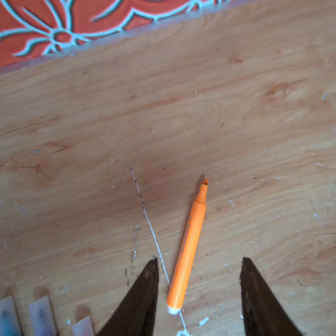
Prompt: what depth is the orange pen at (187, 252) at
[inches]
Response: Approx. 7.5 inches

Prompt: Is the point at (250, 134) set back farther from the camera than the point at (29, 162)?
Response: No

Prompt: I want to know how far the point at (41, 91) is from the camera. [inches]
Response: Approx. 11.7 inches

